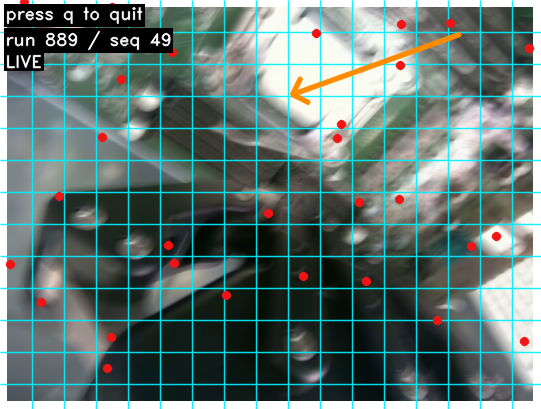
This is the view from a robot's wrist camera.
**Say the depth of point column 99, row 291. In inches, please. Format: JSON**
{"estimate_in": 2.7}

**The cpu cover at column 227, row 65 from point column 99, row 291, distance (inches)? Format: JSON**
{"estimate_in": 5.2}

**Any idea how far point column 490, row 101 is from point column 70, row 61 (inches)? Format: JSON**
{"estimate_in": 8.7}

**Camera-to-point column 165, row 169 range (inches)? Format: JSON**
{"estimate_in": 7.8}

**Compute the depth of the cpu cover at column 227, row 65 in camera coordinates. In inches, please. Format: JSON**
{"estimate_in": 6.5}

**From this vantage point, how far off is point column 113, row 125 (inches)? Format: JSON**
{"estimate_in": 7.5}

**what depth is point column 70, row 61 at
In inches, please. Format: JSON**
{"estimate_in": 6.8}

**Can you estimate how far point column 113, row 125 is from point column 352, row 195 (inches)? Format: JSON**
{"estimate_in": 6.0}

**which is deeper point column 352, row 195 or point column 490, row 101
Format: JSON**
{"estimate": "point column 352, row 195"}

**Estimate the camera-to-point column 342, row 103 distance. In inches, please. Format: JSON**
{"estimate_in": 6.8}

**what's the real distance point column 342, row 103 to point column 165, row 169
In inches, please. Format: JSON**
{"estimate_in": 4.3}

